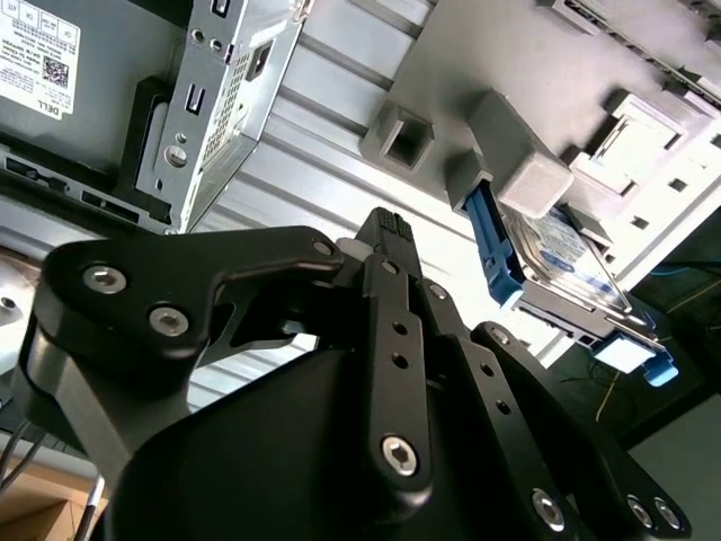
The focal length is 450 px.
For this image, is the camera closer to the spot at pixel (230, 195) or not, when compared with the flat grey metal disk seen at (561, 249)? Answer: nope
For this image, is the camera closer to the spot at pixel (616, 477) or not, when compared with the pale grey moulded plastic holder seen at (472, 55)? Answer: yep
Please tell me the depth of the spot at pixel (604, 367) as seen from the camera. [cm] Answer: 156 centimetres
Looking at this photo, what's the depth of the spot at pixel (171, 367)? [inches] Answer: 3 inches
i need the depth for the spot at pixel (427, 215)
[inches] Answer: 15 inches
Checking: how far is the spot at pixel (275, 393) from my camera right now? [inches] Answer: 3 inches
